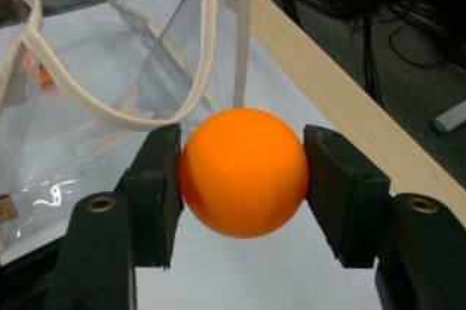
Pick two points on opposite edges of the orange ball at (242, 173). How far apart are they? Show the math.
True size ≈ 3.5 cm
Opposite edges: (180, 173), (307, 173)
Apparent size = 307 − 180 = 127 px
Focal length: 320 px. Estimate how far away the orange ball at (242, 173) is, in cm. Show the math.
Depth = focal length × true size / apparent size = 320 × 3.5 / 127 = 8.8 cm
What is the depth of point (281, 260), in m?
0.29
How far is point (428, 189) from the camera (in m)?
0.36
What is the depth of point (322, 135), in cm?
9.1
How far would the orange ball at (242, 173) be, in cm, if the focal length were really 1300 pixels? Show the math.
Depth = focal length × true size / apparent size = 1300 × 3.5 / 127 = 35.8 cm
